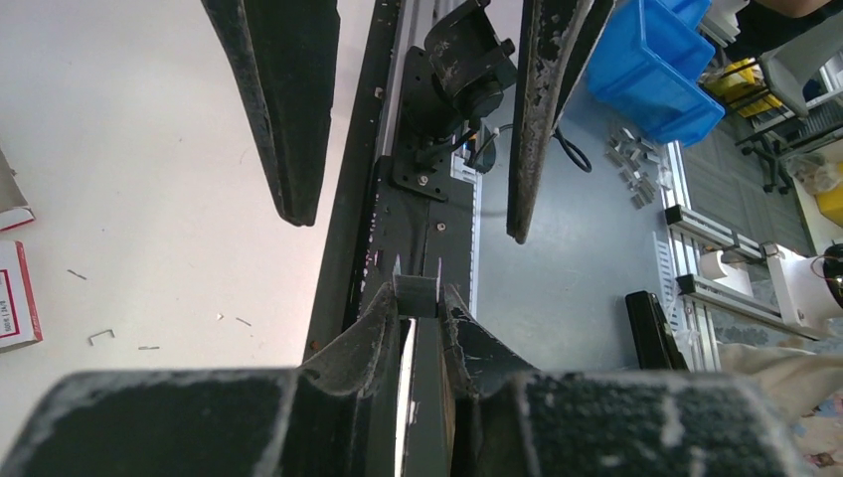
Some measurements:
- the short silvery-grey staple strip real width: 0.013 m
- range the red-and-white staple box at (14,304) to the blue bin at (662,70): 0.773 m
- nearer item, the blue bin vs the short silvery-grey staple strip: the short silvery-grey staple strip
